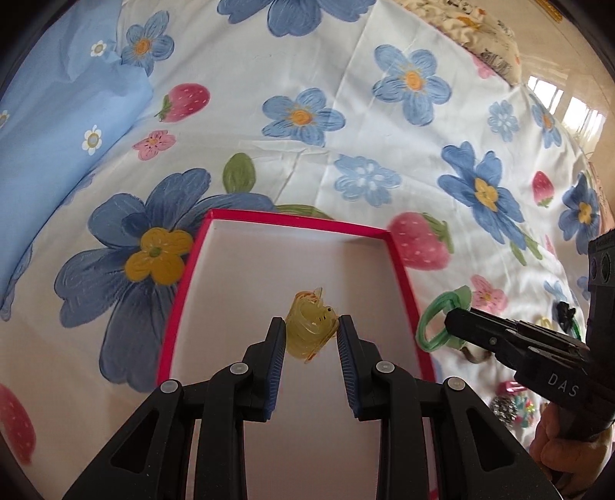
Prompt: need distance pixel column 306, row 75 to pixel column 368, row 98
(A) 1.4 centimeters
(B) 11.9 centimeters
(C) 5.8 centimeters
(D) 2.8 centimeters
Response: (B) 11.9 centimeters

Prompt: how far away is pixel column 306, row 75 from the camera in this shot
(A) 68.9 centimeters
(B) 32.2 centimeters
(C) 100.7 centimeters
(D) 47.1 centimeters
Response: (B) 32.2 centimeters

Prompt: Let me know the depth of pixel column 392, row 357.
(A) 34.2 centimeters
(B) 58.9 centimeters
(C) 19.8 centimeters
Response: (C) 19.8 centimeters

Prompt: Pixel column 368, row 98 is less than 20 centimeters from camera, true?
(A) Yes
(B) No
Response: (B) No

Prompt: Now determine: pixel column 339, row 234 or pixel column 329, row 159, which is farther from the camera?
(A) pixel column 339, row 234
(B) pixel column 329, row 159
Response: (B) pixel column 329, row 159

